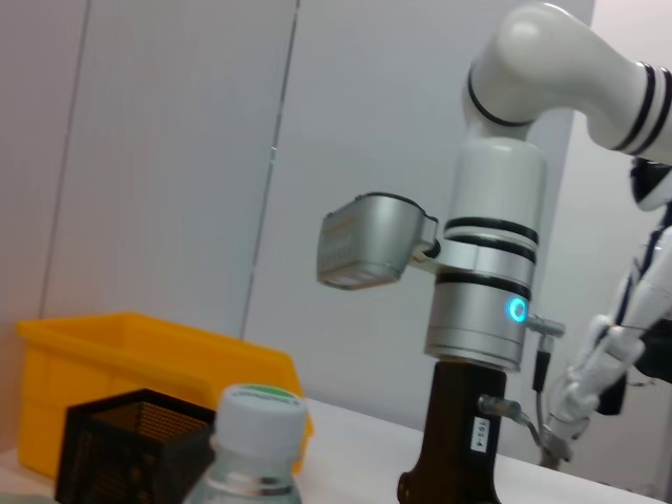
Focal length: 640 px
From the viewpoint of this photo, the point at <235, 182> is 853 millimetres away.
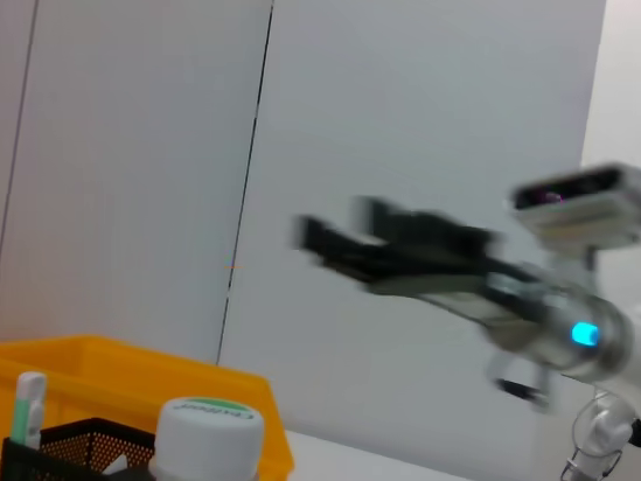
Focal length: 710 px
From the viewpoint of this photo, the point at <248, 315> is 914 millimetres away.
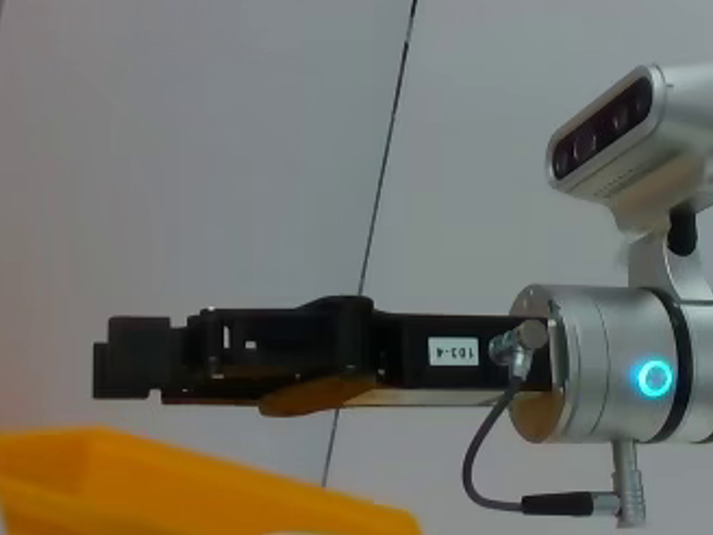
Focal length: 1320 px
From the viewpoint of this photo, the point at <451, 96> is 944 millimetres away.
